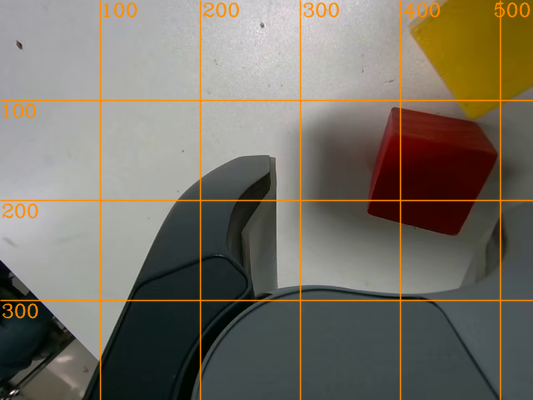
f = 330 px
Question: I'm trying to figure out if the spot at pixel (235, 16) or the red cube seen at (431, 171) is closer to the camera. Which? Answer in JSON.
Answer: {"answer": "red cube seen at (431, 171)"}

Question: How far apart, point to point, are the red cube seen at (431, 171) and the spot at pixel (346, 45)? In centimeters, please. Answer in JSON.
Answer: {"answer_cm": 7.1}

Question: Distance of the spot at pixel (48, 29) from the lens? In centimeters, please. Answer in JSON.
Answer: {"answer_cm": 20.2}

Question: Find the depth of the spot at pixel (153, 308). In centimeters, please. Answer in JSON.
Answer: {"answer_cm": 6.8}

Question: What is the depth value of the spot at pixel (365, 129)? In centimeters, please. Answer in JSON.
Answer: {"answer_cm": 16.8}

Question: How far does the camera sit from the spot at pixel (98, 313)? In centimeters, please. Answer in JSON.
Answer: {"answer_cm": 37.0}

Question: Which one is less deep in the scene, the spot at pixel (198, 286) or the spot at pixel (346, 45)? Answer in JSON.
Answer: {"answer": "spot at pixel (198, 286)"}

